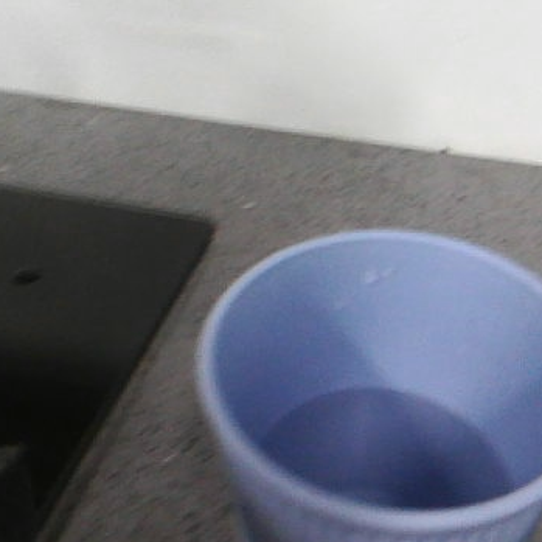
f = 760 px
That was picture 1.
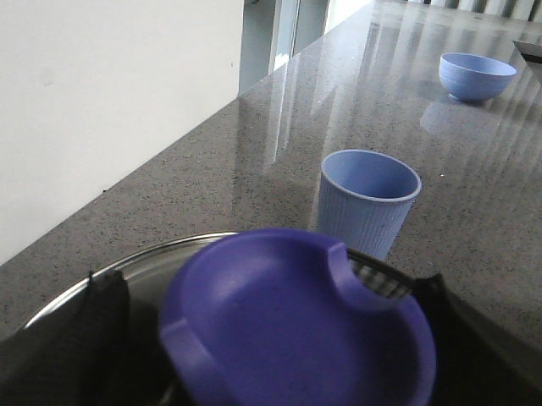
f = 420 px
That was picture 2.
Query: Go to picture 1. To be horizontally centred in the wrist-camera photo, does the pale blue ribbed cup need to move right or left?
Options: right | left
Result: left
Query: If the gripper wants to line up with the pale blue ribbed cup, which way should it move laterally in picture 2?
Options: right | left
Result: right
